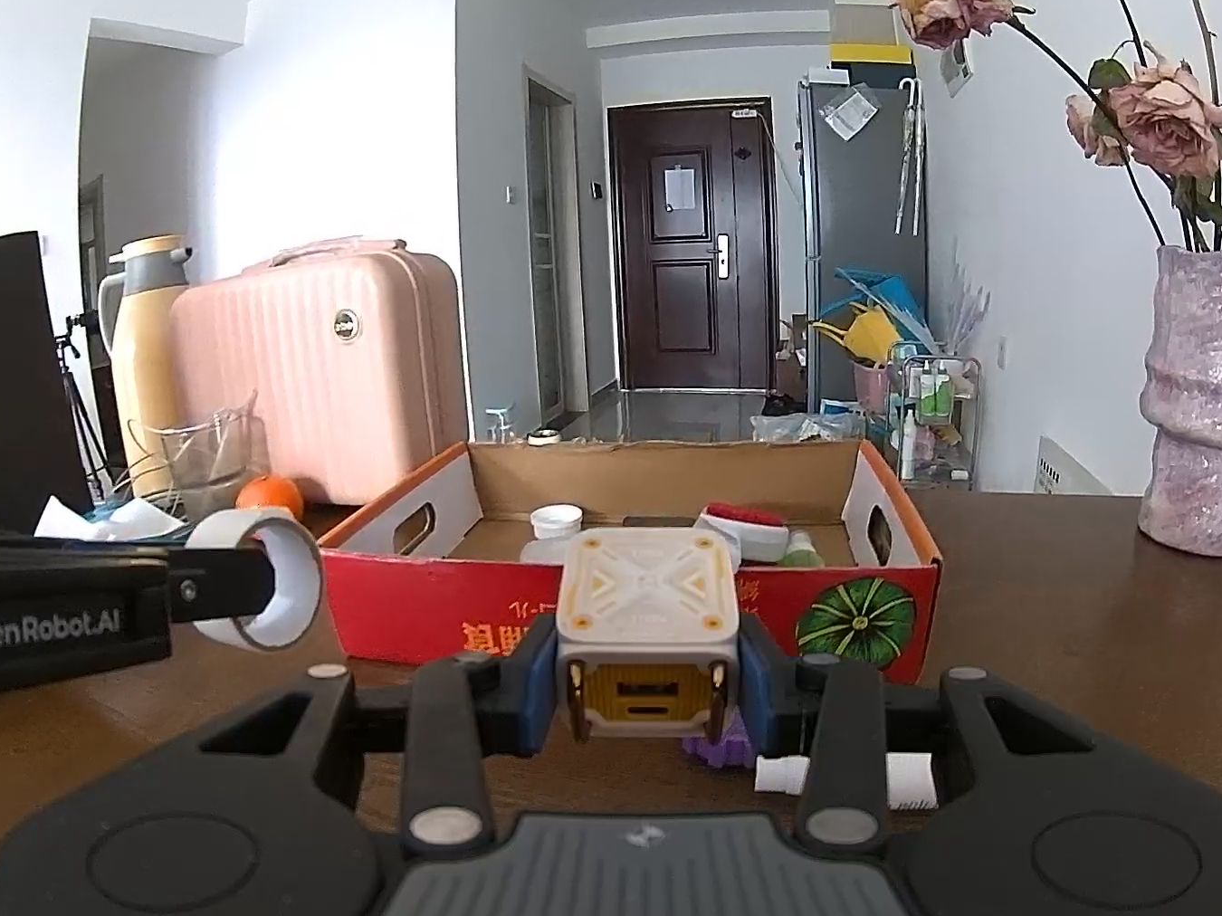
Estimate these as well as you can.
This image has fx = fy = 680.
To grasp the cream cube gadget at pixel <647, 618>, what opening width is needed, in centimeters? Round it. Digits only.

3

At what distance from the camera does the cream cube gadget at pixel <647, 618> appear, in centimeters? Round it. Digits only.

13

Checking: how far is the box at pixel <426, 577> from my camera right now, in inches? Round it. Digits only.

13

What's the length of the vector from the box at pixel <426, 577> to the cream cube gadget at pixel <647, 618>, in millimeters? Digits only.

229

